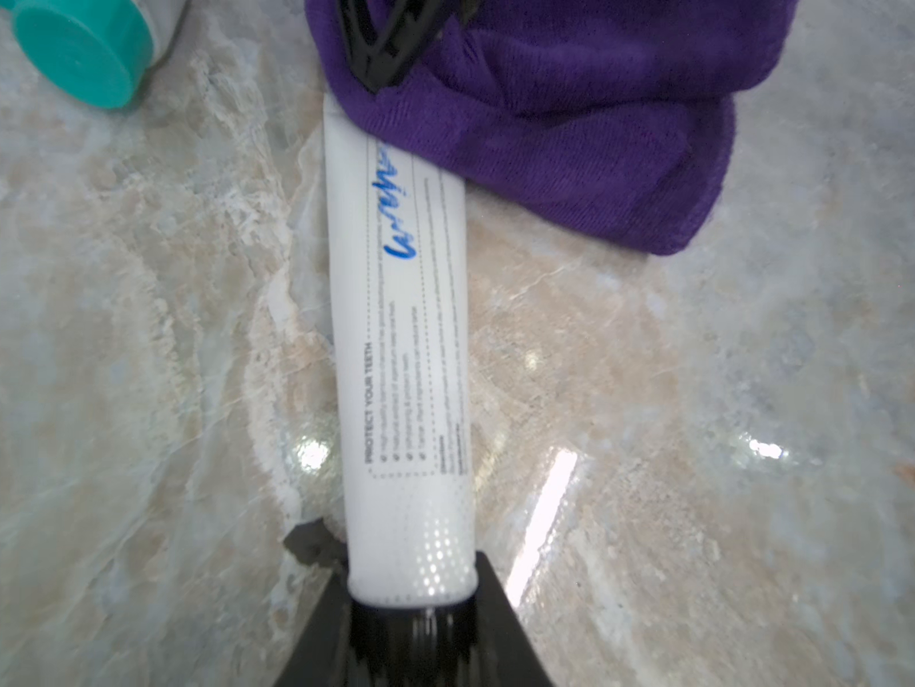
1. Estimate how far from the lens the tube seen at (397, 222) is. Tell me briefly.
0.112 metres.
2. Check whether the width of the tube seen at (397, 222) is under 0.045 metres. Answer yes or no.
Yes
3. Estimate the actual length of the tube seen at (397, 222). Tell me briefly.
Looks like 0.115 metres.
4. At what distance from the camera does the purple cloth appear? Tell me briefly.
I'd estimate 0.124 metres.
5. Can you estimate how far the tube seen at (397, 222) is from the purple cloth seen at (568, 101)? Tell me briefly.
Around 0.070 metres.
